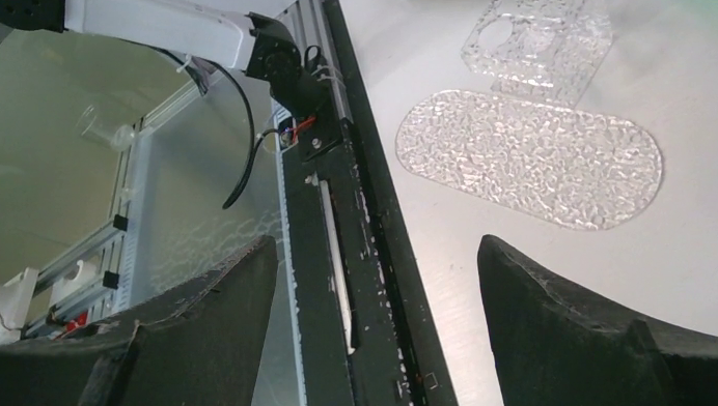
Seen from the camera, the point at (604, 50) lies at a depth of 17.3 inches.
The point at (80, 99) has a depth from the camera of 38.1 inches.
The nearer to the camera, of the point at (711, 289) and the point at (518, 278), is the point at (518, 278).
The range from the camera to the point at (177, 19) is 20.0 inches.
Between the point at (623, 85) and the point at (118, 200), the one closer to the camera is the point at (623, 85).
